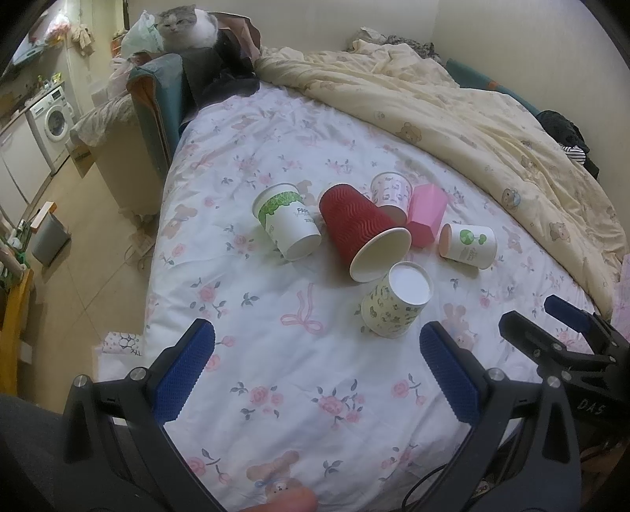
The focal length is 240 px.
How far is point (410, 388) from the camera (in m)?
0.224
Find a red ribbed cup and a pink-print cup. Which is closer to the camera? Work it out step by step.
Red ribbed cup: pixel (353, 219), depth ≈ 27.8 cm
Pink-print cup: pixel (390, 189), depth ≈ 33.0 cm
Compare the depths: 27.8 < 33.0
Closer to the camera: red ribbed cup
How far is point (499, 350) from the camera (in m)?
0.243
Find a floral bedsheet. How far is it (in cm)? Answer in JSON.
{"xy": [300, 397], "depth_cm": 20.8}
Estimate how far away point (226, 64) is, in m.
0.763
